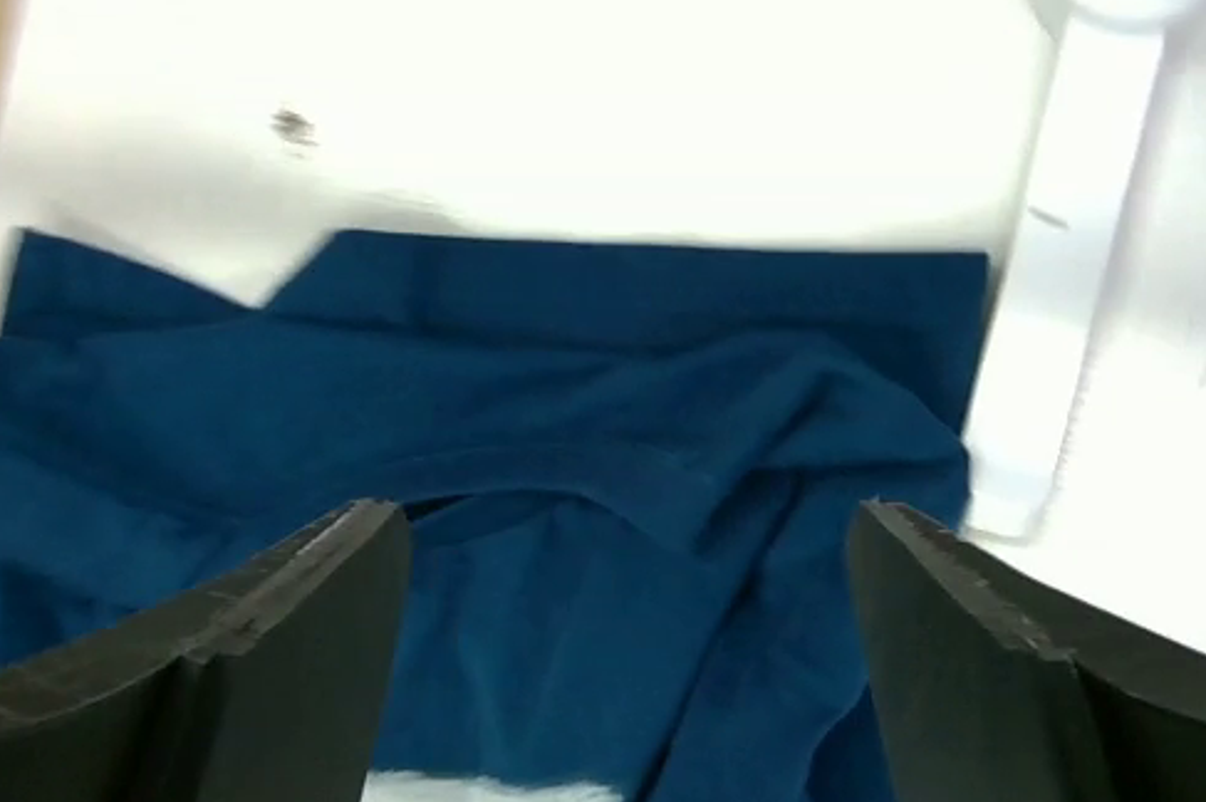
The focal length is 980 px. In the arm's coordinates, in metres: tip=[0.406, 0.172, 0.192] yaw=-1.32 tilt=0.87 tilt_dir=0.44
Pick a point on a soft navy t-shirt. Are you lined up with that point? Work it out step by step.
Soft navy t-shirt: pixel (627, 441)
Spot straight below the gripper: (740, 452)
Offset right in the picture ≈ -0.040 m
Offset up in the picture ≈ 0.002 m
Picture right, in the arm's axes = (cos(yaw), sin(yaw)) = (cos(-1.32), sin(-1.32)) = (0.248, -0.969)
Picture up, in the arm's axes = (-sin(yaw), cos(yaw)) = (0.969, 0.248)
Move = offset right × picture right + offset up × picture up = -0.040 × (0.248, -0.969) + 0.002 × (0.969, 0.248) = (-0.008, 0.039) m
New position = tip + move = (0.406, 0.172) + (-0.008, 0.039) = (0.398, 0.211) m
Distance to move = √((-0.008)² + 0.039²) = 0.040 m
Lined up (within 0.02 m)? 0.040 ≥ 0.02, so no
